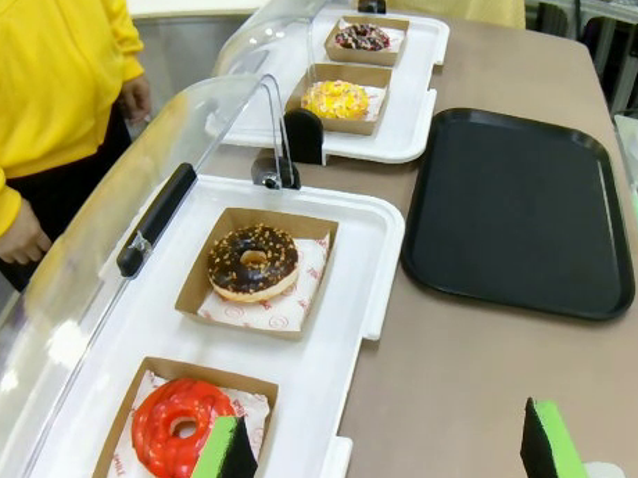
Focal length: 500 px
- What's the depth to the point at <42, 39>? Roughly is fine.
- It's roughly 58 cm from the lens.
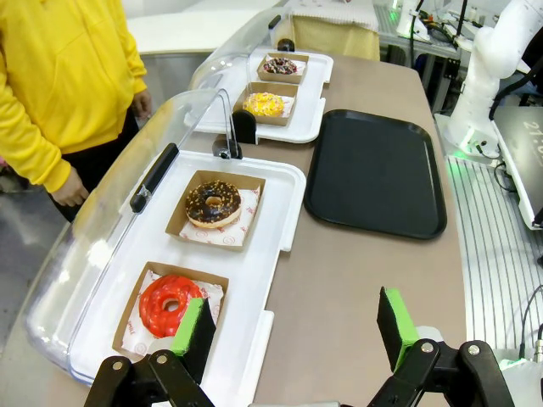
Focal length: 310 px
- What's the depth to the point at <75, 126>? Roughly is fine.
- It's roughly 58 cm from the lens.
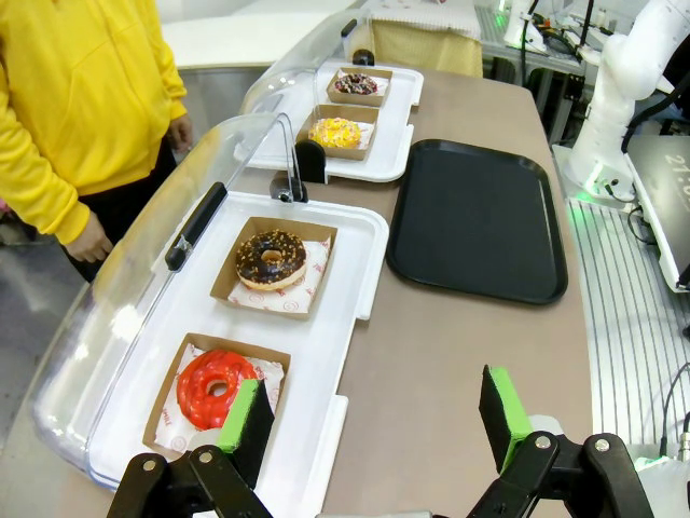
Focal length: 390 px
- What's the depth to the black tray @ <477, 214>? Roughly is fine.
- It's roughly 60 cm from the lens.
